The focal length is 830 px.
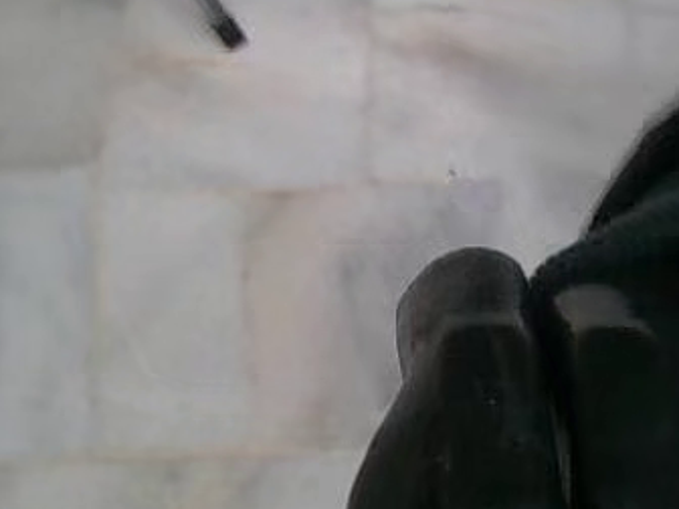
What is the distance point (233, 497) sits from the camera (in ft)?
2.443

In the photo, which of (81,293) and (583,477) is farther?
(81,293)

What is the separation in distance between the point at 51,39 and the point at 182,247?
0.953 feet

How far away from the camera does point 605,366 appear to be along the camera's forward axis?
6.7 cm

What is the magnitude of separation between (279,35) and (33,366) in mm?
408

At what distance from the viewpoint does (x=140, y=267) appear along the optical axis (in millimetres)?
825

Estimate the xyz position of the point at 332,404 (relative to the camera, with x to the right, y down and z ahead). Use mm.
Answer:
(-4, 136, 754)

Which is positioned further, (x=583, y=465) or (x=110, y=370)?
(x=110, y=370)

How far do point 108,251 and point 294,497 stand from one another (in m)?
0.301

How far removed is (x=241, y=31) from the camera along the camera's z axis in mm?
886

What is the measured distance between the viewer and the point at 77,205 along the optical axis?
0.856 meters

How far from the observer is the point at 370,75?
850mm

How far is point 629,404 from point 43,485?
79.0 centimetres

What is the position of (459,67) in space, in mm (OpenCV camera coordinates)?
(125, -195, 839)

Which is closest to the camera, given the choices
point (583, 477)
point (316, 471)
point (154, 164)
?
point (583, 477)

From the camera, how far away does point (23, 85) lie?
90.8cm

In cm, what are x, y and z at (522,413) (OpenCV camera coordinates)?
(1.4, 1.2, 6.3)

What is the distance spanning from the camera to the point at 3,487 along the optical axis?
782mm

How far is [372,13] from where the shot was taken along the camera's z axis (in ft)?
2.861

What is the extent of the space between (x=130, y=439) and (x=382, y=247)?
0.937 ft

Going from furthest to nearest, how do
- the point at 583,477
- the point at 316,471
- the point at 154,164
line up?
the point at 154,164, the point at 316,471, the point at 583,477

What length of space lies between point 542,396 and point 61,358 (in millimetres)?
797

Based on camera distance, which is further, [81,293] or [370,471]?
[81,293]
